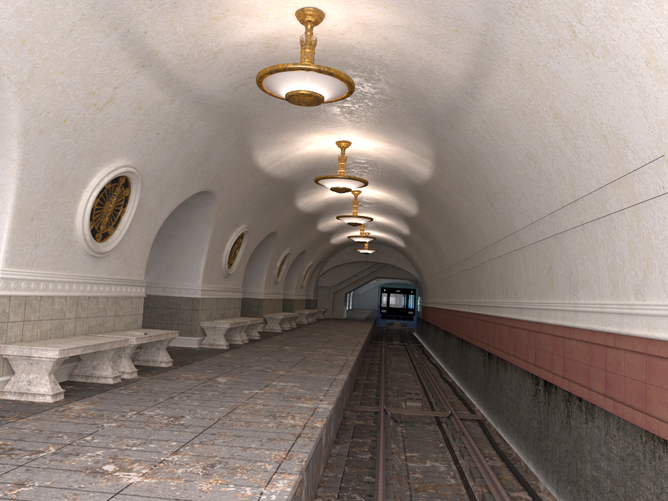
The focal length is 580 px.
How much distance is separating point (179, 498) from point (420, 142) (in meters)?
7.27

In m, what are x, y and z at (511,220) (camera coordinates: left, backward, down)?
(-2.48, -8.08, -0.42)

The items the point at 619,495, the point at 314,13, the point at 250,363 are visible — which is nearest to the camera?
the point at 619,495

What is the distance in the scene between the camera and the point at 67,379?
669 centimetres

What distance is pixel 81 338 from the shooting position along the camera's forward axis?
21.6 feet

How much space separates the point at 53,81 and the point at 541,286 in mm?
5840

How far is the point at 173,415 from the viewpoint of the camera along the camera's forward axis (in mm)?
5183

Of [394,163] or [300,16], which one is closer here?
[300,16]

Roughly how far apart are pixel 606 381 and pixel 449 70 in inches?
137

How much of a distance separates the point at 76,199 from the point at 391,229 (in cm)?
1636

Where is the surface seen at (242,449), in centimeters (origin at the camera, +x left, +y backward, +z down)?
(67, -420, 144)

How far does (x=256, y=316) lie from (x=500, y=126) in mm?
12136

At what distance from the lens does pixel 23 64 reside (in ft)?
15.7

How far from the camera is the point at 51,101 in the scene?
17.5 ft

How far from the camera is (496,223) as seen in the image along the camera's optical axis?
29.6 ft

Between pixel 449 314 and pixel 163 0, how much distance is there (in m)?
14.0

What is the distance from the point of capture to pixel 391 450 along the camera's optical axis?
8079mm

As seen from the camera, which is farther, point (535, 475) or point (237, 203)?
point (237, 203)

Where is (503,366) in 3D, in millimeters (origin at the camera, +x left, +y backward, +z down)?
(-2877, -9795, 1972)

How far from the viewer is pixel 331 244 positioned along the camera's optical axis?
25.9 metres

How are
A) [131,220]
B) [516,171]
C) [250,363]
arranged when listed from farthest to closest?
[250,363] > [131,220] > [516,171]

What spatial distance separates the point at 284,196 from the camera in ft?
45.0
